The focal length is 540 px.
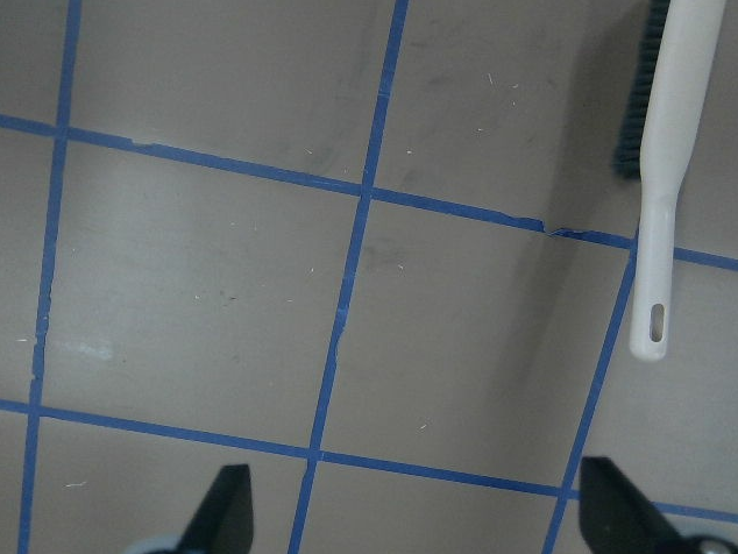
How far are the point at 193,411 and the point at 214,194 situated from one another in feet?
0.623

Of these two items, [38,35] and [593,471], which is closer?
[593,471]

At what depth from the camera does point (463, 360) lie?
475 mm

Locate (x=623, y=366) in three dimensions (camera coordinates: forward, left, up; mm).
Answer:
(483, -228, -80)

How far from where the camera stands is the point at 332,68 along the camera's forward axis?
1.392 feet

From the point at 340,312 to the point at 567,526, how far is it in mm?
301

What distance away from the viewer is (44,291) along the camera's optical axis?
17.64 inches

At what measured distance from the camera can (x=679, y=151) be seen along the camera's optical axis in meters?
0.393

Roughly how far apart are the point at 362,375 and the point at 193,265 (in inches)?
6.74

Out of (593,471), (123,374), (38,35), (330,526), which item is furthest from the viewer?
(330,526)

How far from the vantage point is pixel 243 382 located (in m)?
0.471

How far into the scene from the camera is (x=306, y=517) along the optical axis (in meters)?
0.498

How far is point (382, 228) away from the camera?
1.477 ft

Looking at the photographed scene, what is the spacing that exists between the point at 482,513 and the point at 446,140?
343 millimetres

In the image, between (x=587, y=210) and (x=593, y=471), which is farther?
(x=587, y=210)

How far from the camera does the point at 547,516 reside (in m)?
0.509

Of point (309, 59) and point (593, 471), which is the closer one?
point (593, 471)

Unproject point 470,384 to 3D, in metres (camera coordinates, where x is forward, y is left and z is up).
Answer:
(0.480, -0.090, -0.096)

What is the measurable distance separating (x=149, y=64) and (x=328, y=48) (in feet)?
0.456

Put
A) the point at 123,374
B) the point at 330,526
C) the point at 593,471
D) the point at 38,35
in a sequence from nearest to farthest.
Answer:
the point at 593,471 → the point at 38,35 → the point at 123,374 → the point at 330,526

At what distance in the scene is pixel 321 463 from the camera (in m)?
0.489

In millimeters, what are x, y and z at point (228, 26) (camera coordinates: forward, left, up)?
(415, 108, 193)

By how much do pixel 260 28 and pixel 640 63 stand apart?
11.93 inches
